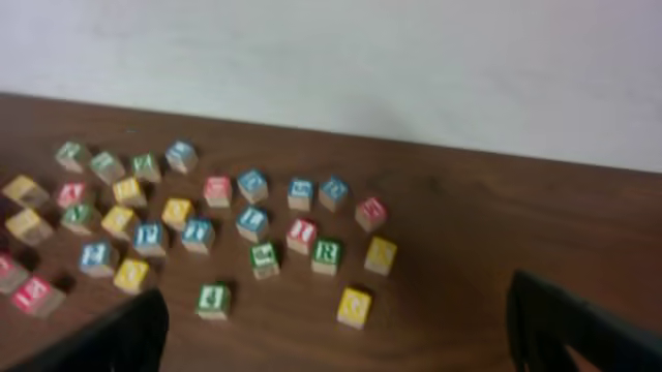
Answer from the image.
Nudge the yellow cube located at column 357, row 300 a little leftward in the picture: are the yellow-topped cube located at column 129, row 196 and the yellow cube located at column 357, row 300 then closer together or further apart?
closer together
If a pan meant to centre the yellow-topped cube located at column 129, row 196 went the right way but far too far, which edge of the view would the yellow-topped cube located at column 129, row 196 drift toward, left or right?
right
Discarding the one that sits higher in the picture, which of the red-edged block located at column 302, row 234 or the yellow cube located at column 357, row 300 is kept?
the yellow cube
